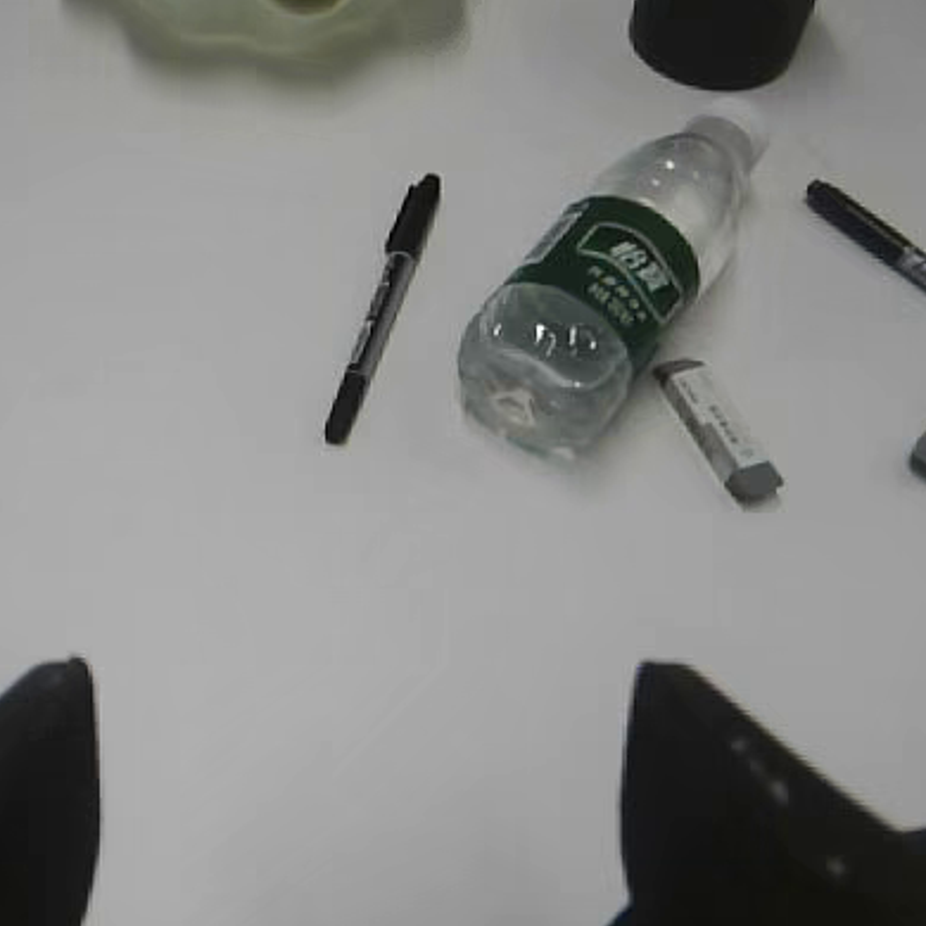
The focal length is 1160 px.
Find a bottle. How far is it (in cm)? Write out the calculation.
Location: (561, 338)
Opposite edges: (559, 220), (677, 312)
Size in the image = sqrt((677 - 559)**2 + (312 - 220)**2) = 150 px
Physical size ~ 5.3 cm
Depth = focal length * physical size / size in the image = 1160 * 5.3 / 150 = 41.0 cm
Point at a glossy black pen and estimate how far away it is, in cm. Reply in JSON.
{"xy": [409, 236], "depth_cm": 47.1}
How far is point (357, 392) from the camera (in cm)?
42.9
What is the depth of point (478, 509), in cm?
40.8
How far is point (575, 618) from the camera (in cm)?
38.4
